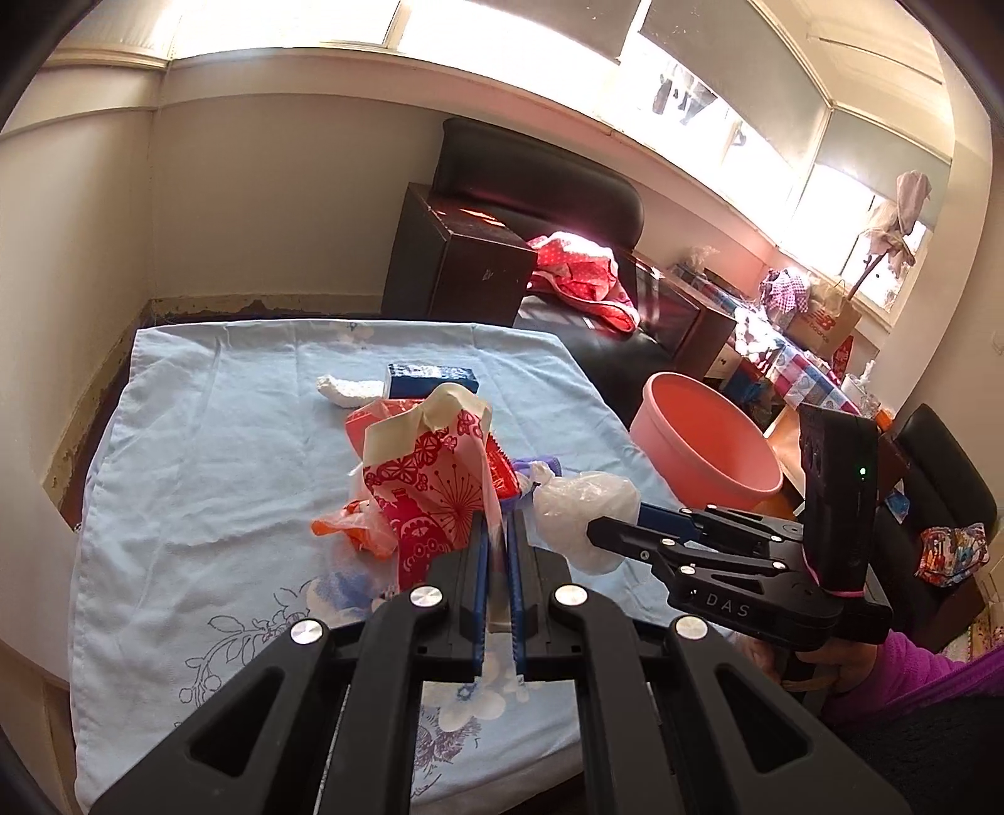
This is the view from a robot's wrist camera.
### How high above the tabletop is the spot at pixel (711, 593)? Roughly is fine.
11 centimeters

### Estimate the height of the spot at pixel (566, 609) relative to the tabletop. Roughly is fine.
15 centimeters

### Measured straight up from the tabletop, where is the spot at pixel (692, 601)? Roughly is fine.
10 centimeters

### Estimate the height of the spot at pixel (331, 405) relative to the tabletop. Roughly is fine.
0 centimeters

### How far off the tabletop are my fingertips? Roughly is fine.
12 centimeters

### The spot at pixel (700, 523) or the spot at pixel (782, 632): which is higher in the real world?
The spot at pixel (782, 632)

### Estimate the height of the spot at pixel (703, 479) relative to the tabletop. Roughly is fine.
2 centimeters

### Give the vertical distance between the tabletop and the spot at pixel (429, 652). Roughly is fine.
14 centimeters

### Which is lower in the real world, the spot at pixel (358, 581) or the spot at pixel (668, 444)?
The spot at pixel (358, 581)

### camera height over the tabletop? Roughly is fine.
22 centimeters

